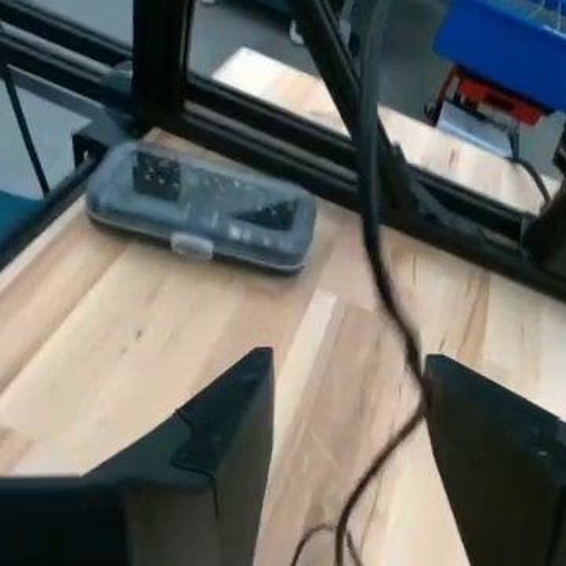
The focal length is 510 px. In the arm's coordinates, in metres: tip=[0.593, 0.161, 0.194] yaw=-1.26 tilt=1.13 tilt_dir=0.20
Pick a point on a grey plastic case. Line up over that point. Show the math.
Grey plastic case: pixel (195, 222)
Going straight down, the gripper lands: below the picture
Offset right in the picture ≈ -0.052 m
Offset up in the picture ≈ 0.205 m
Picture right, in the arm's axes = (cos(yaw), sin(yaw)) = (cos(-1.26), sin(-1.26)) = (0.306, -0.952)
Picture up, in the arm's axes = (-sin(yaw), cos(yaw)) = (0.952, 0.306)
Move = offset right × picture right + offset up × picture up = -0.052 × (0.306, -0.952) + 0.205 × (0.952, 0.306) = (0.179, 0.112) m
Target = tip + move = (0.593, 0.161) + (0.179, 0.112) = (0.772, 0.273) m
Distance to move = √(0.179² + 0.112²) = 0.211 m
Lined up before the move (within 0.02 m)? 0.211 ≥ 0.02, so no
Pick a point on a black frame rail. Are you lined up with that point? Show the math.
Black frame rail: pixel (173, 101)
Going straight down, the gripper lands: below the picture
Offset right in the picture ≈ -0.090 m
Offset up in the picture ≈ 0.337 m
Picture right, in the arm's axes = (cos(yaw), sin(yaw)) = (cos(-1.26), sin(-1.26)) = (0.306, -0.952)
Picture up, in the arm's axes = (-sin(yaw), cos(yaw)) = (0.952, 0.306)
Move = offset right × picture right + offset up × picture up = -0.090 × (0.306, -0.952) + 0.337 × (0.952, 0.306) = (0.293, 0.189) m
Target = tip + move = (0.593, 0.161) + (0.293, 0.189) = (0.886, 0.350) m
Distance to move = √(0.293² + 0.189²) = 0.349 m
Lined up (within 0.02 m)? 0.349 ≥ 0.02, so no
